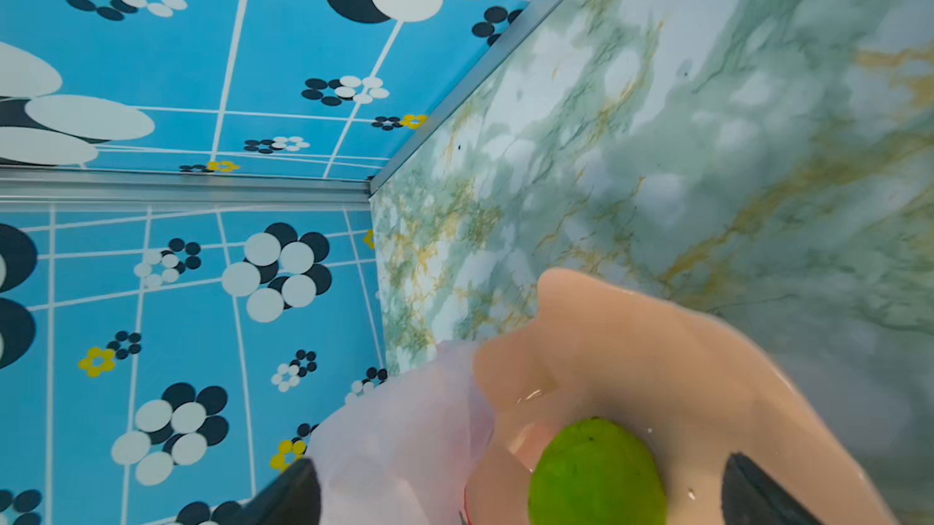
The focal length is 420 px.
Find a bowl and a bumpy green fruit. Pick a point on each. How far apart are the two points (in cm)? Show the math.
Bowl: pixel (666, 361), depth ≈ 20.8 cm
Bumpy green fruit: pixel (597, 498), depth ≈ 20.3 cm
Difference in the image plane ≈ 7.0 cm
Depth difference = 20.8 − 20.3 = 0.5 cm
Straight-line distance = √(difference in the image plane² + depth difference²) = √(7.0² + 0.5²) = 7.0 cm
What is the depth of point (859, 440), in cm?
16.7
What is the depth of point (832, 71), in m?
0.170
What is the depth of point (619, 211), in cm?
26.0
